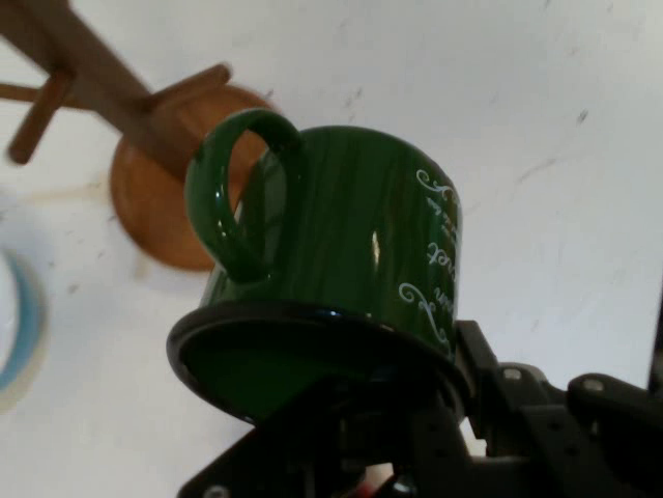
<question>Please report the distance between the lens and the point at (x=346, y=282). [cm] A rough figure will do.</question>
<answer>14</answer>
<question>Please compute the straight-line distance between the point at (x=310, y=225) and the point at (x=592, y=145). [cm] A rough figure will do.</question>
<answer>36</answer>
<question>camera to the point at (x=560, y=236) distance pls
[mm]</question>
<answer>433</answer>
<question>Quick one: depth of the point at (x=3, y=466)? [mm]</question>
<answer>464</answer>
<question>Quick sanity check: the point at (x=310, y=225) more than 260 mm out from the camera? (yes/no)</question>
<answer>No</answer>
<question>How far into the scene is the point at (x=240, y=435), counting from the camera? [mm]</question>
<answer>441</answer>
